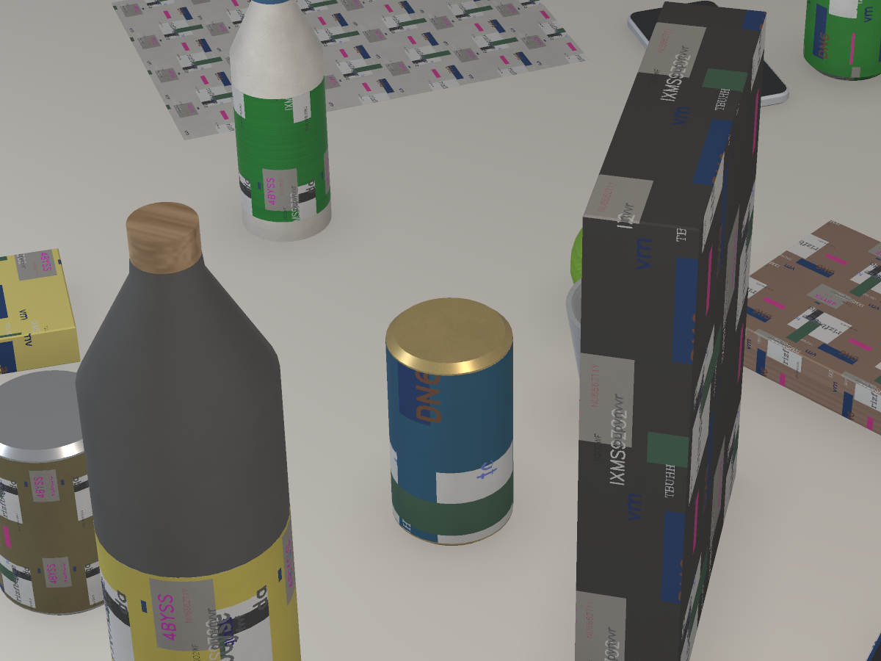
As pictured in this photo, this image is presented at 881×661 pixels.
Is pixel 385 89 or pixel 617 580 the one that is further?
pixel 385 89

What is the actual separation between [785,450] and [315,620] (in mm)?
291

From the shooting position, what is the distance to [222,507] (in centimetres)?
104.6

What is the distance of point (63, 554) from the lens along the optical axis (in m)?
1.245

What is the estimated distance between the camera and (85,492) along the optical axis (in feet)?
4.032

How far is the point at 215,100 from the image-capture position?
169.9cm

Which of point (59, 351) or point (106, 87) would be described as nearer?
point (59, 351)

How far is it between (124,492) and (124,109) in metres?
0.691

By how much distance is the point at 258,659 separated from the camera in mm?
1105

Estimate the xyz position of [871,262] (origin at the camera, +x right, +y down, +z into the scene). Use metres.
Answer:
(0.260, -0.041, 1.473)

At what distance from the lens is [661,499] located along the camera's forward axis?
112.3cm

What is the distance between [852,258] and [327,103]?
40.8 cm

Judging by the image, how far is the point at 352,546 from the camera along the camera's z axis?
1314mm

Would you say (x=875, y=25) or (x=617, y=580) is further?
(x=875, y=25)

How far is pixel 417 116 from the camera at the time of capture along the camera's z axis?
1677mm

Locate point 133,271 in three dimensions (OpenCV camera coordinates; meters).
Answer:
(-0.127, -0.024, 1.012)

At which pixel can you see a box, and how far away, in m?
(666,334), 1.069 m

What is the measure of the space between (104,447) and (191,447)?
0.132ft
